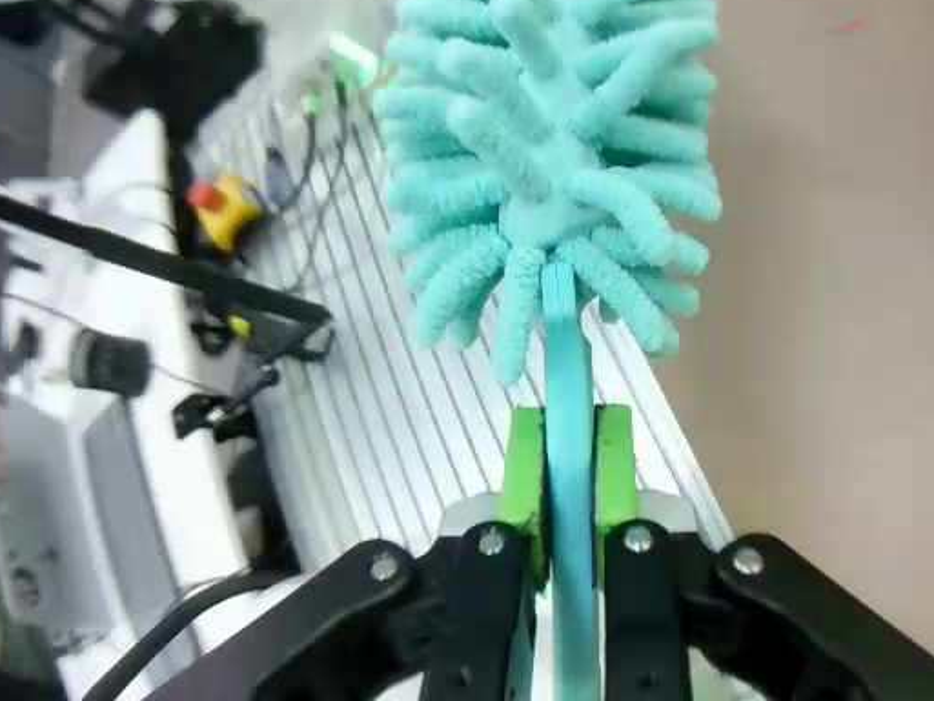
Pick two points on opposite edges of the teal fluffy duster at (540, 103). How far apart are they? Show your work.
Actual size: about 6.8 cm
Endpoints: (375, 107), (708, 100)
Size in pixels = sqrt((708 - 375)^2 + (107 - 100)^2) = 333 px
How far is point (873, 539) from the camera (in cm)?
39.3
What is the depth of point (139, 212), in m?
0.83
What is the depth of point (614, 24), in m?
0.12
